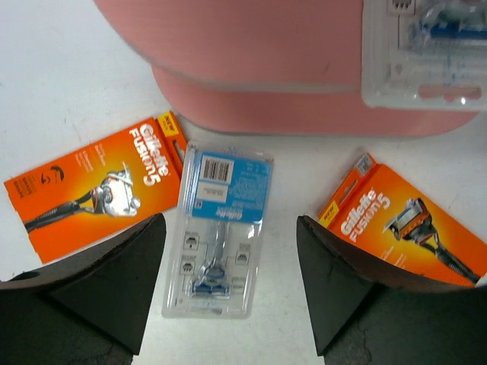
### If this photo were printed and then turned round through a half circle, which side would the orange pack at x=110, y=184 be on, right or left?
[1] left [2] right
2

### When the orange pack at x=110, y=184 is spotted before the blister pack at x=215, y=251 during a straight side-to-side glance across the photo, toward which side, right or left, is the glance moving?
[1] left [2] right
2

